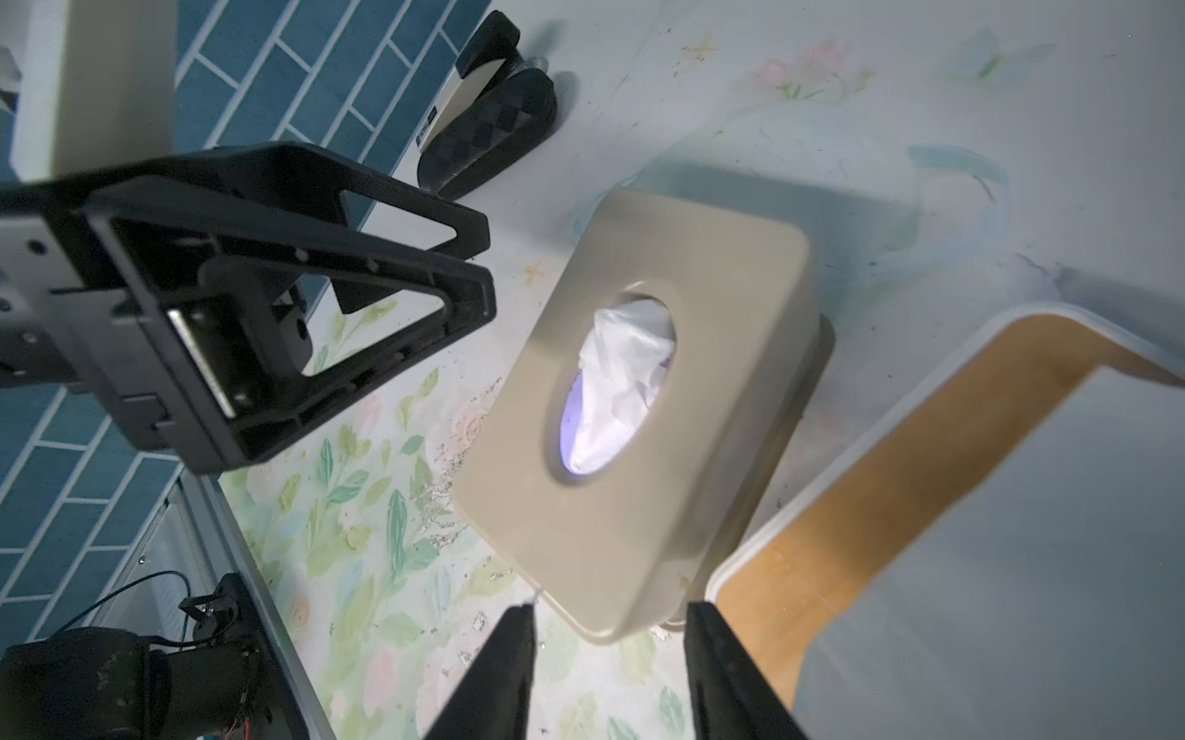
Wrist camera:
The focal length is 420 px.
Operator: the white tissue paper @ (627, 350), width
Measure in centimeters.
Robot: 3.5 centimeters
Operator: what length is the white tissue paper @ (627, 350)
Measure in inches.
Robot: 2.9 inches
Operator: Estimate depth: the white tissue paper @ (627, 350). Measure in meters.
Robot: 0.174 meters
